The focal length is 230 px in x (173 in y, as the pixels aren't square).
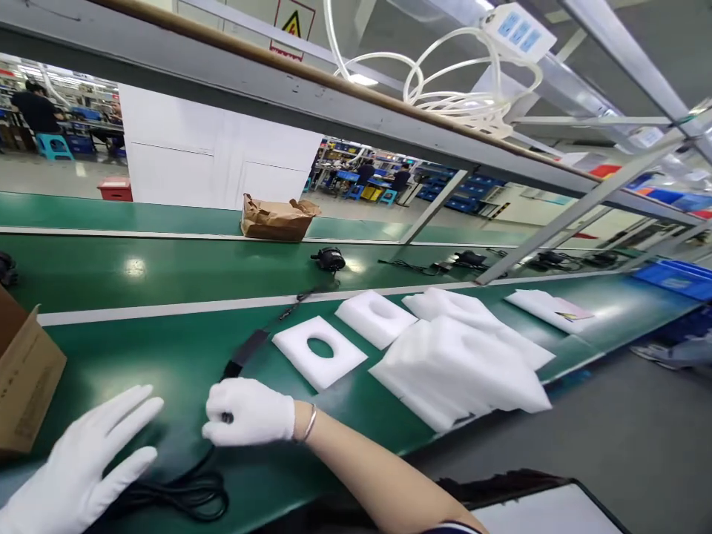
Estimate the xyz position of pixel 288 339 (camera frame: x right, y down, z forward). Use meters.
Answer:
(-0.141, 0.203, 0.473)

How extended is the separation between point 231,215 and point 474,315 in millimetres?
1197

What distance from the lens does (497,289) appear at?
1335mm

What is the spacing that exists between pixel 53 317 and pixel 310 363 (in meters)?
0.561

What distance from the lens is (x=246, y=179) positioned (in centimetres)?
163.5

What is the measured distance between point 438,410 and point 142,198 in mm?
2142

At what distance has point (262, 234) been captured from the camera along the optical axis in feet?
2.892

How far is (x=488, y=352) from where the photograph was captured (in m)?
0.514

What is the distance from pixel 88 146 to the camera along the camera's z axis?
96.26 inches

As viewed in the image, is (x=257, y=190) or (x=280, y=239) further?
(x=257, y=190)

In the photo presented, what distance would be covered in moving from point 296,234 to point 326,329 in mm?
589

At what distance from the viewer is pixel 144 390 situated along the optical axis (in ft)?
0.703

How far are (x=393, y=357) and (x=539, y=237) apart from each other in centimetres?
102.0

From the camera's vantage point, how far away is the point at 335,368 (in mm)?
468

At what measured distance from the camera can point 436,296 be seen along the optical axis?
81.9cm

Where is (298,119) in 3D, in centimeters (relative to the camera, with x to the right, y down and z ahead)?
(-15.0, -53.1, 59.9)

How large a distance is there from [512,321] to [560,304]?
411 mm

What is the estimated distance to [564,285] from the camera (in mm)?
2032

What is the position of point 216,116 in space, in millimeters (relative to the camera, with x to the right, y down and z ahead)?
(-851, -1280, 1227)
